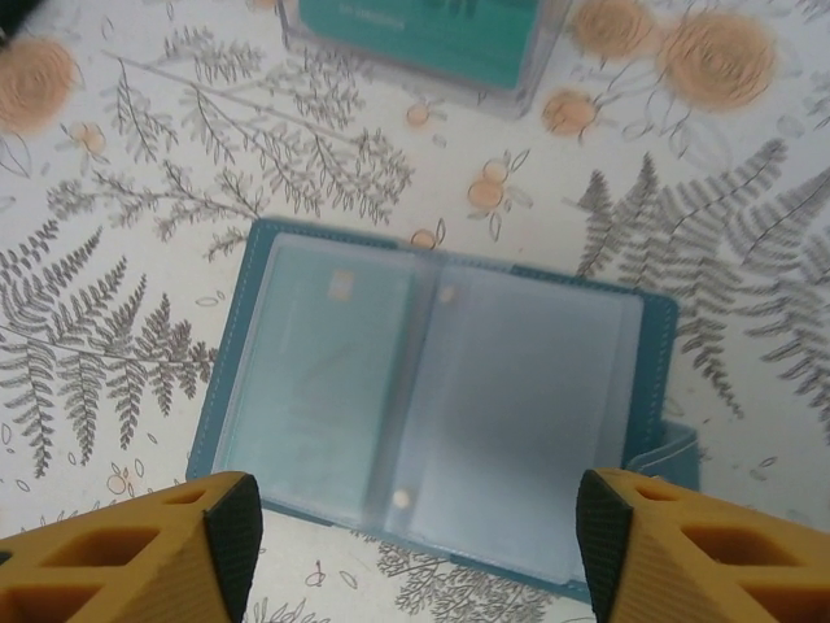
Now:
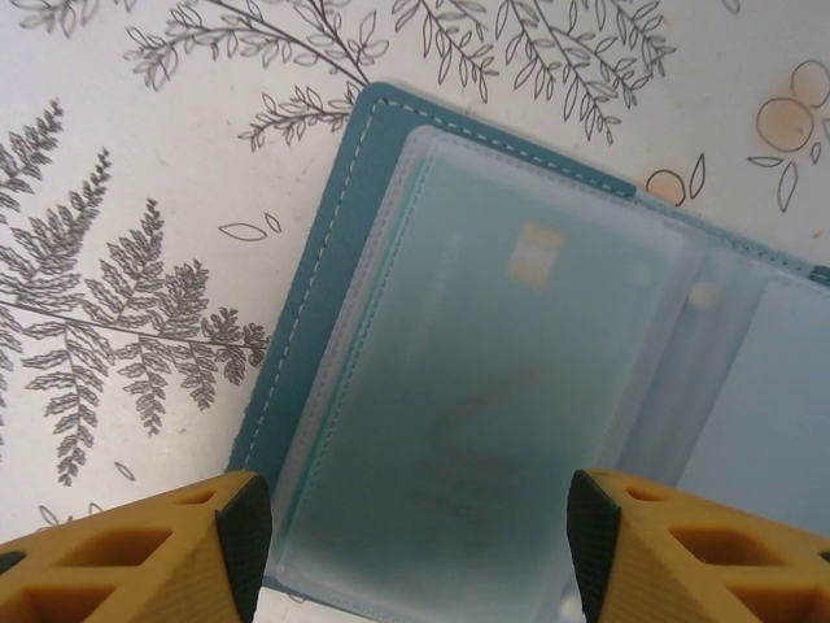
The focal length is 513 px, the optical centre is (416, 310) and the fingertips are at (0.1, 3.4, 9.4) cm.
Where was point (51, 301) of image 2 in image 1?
[119, 351]
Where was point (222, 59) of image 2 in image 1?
[194, 223]
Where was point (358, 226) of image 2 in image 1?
[255, 287]
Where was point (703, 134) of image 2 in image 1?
[439, 208]
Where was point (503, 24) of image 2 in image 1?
[324, 178]
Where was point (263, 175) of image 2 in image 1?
[215, 273]
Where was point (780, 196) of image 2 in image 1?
[491, 233]
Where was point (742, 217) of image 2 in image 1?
[470, 247]
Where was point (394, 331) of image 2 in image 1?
[274, 334]
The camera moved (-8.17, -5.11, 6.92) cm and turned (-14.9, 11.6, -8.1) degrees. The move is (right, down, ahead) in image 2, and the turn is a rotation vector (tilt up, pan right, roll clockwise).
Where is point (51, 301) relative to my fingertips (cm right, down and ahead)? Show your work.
Same point in image 1: (119, 351)
Lens distortion: small
Corrected for the turn = (119, 351) rotated by (14.9, -11.6, 8.1) degrees = (-45, 153)
Shift in y = 153 - 301 = -148 px
Pixels from centre = 153 - 310 = -157 px
Depth = (focal length × move down - pixels from centre × move ahead) / shift = (513 × (-5.11) - (-157) × 6.92) / (-148) = (-2621.43 - (-1086.44)) / (-148) = -1534.99 / (-148) = 10.4 cm
Right of the camera = (x - centre x) × depth / focal length = (51 - 416) × 10.4 / 513 = -7.4 cm
Down from the camera = (y - centre y) × depth / focal length = (301 - 310) × 10.4 / 513 = -0.2 cm
Offset = (right, down, depth) - fingertips = (-7.4, -0.2, 10.4) - (0.1, 3.4, 9.4) = (-7.5, -3.6, 1.0) cm
Between the fingers? no
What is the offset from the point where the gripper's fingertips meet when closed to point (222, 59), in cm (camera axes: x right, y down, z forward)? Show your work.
Same point in image 1: (194, 223)
Lens distortion: small
Corrected for the turn = (194, 223) rotated by (14.9, -11.6, 8.1) degrees = (55, 7)
Shift in x = 55 - 222 = -167 px
Pixels from centre = 55 - 416 = -361 px
Depth = (focal length × move right - pixels from centre × move ahead) / shift = (513 × (-8.17) - (-361) × 6.92) / (-167) = (-4191.21 - (-2498.12)) / (-167) = -1693.09 / (-167) = 10.1 cm
Right of the camera = (x - centre x) × depth / focal length = (222 - 416) × 10.1 / 513 = -3.8 cm
Down from the camera = (y - centre y) × depth / focal length = (59 - 310) × 10.1 / 513 = -4.9 cm
Offset = (right, down, depth) - fingertips = (-3.8, -4.9, 10.1) - (0.1, 3.4, 9.4) = (-3.9, -8.3, 0.7) cm
Between the fingers? no
